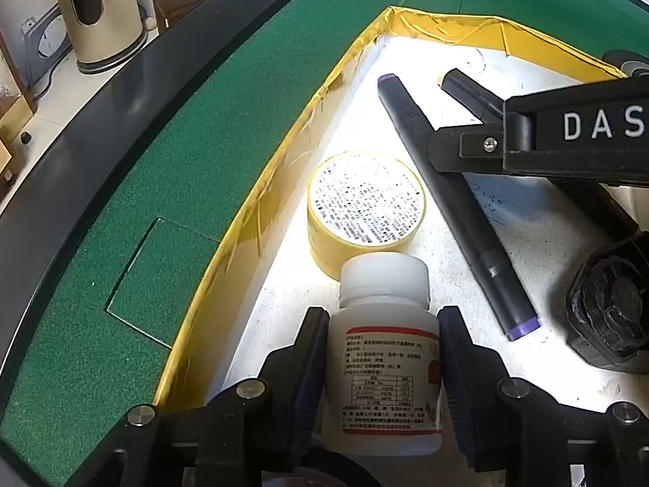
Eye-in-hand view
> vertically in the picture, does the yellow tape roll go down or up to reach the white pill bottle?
down
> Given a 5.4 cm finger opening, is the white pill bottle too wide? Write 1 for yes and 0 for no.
0
